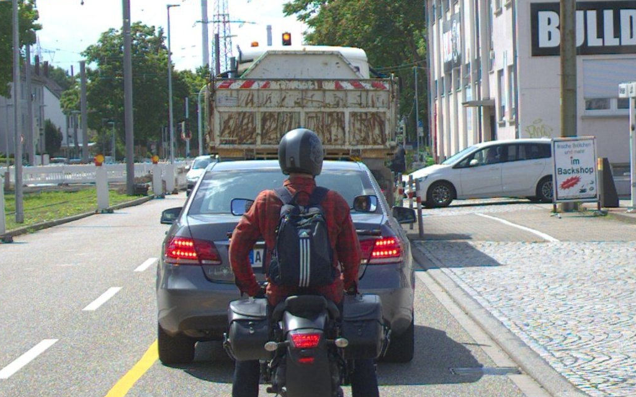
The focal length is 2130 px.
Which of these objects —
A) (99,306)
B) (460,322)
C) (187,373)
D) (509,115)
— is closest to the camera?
(187,373)

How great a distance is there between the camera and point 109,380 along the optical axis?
1464 cm

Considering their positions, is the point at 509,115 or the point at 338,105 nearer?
the point at 338,105

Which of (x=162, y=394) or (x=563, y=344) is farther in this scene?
(x=563, y=344)

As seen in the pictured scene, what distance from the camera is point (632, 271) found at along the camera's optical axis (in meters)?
24.5

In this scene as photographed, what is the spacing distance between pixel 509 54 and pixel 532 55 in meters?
7.58

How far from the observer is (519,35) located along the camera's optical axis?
2405 inches

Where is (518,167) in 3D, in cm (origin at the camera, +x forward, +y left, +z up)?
(5275, -499, 78)

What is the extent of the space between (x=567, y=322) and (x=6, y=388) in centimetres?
595

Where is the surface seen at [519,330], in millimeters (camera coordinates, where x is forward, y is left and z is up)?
(17916, -1700, -1113)

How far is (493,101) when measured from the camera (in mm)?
63340

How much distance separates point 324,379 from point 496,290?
1186 cm

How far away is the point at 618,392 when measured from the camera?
43.8 ft

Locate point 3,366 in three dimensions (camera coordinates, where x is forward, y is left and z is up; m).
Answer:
(15.57, 2.29, -1.22)

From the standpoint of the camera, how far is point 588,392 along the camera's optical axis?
13429 millimetres

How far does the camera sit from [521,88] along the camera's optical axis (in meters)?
62.2

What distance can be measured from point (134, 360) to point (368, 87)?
40.2 feet

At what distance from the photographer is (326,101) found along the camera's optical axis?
92.0 ft

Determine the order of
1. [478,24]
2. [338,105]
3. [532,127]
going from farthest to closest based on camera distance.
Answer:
[478,24], [532,127], [338,105]

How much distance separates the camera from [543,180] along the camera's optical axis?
173ft

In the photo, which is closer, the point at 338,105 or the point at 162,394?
the point at 162,394

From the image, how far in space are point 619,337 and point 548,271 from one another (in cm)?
867

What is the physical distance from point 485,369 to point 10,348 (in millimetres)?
4148
